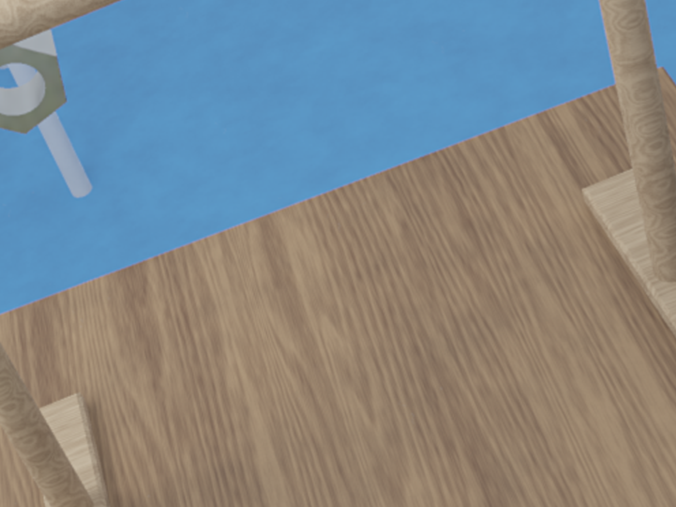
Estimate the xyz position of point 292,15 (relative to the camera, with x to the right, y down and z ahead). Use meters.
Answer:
(-0.065, -0.339, 2.366)

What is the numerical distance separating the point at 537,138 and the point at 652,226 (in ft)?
0.52

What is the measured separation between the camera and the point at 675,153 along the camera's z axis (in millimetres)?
894

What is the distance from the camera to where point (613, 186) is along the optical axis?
0.87m

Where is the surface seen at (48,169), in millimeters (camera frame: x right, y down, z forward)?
(-396, -115, 2256)

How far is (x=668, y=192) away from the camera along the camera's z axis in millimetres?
773

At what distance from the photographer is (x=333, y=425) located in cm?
81.8

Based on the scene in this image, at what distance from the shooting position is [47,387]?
0.89 meters

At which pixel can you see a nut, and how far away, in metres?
(17,101), 0.669 metres

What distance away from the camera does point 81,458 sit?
32.69 inches

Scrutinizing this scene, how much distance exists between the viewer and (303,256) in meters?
0.91

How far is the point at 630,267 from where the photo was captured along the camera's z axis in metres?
0.84
